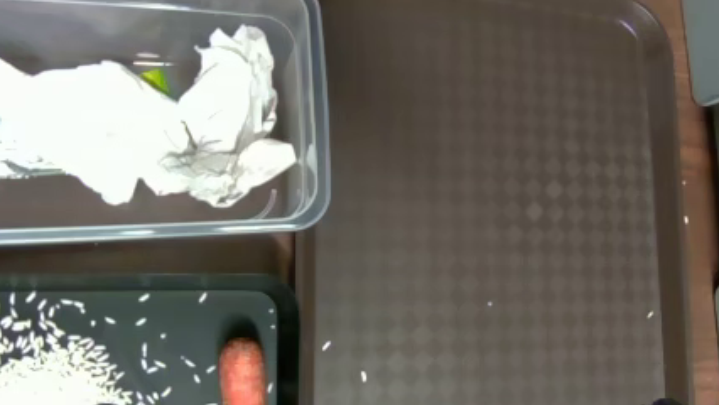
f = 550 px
Please report the distance between the lens and the spot at 102,358. Reply in plain English. Answer: Close to 0.324 m.
Can you tell how far the spot at 321,145 is from the camera? Reply in plain English. Answer: Looks like 0.289 m.
Along the viewing direction, how far away is the spot at 248,331? Reply in plain English. Answer: Roughly 0.346 m.
At what distance from the camera does the spot at 495,31 appear? Reply in plain English. Answer: Close to 0.429 m.
Distance, the spot at 321,145 to the spot at 102,358? Reply in plain English. Answer: Around 0.184 m.
At what distance from the camera does the spot at 294,397 appear? Reply in plain English. Answer: Its depth is about 0.345 m.
